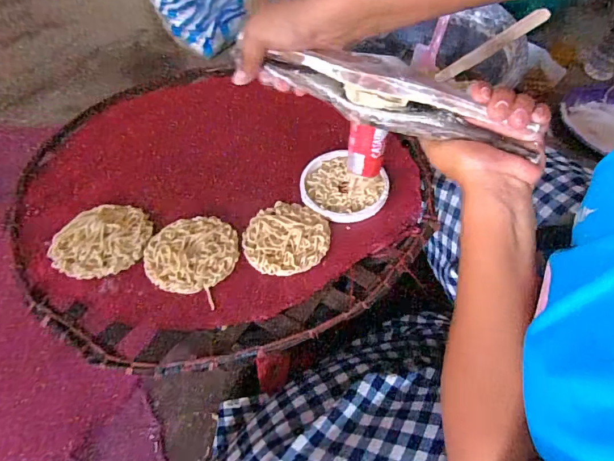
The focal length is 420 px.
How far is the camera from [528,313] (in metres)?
0.280

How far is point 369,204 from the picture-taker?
40.6 cm

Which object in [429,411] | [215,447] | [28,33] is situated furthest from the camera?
[28,33]

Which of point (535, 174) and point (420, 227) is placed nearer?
point (535, 174)

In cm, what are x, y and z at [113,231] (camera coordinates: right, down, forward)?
(-16.6, -0.1, 39.9)

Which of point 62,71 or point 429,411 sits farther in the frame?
point 62,71

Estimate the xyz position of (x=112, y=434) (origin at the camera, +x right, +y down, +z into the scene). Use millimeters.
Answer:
(-209, 225, 516)

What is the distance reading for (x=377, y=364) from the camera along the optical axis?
0.421m

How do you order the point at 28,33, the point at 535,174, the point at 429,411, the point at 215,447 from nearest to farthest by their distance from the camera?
the point at 535,174, the point at 429,411, the point at 215,447, the point at 28,33

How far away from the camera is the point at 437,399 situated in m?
0.380

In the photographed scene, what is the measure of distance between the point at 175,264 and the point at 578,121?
2.666 ft

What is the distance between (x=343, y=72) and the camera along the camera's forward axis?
33.3 centimetres

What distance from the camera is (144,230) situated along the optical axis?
1.332ft

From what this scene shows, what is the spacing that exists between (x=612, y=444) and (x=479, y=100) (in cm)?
24.3

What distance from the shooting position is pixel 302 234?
0.387m

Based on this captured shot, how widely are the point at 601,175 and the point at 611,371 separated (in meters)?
0.147

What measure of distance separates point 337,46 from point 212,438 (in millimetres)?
445

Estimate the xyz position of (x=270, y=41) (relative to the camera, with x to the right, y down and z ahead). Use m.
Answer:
(-0.028, -0.163, 0.357)

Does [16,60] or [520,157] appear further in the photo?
[16,60]

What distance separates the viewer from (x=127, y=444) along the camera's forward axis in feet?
1.682

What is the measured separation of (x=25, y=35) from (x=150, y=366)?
2.435ft

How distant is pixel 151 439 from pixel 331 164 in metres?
0.367

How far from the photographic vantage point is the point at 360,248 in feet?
1.260
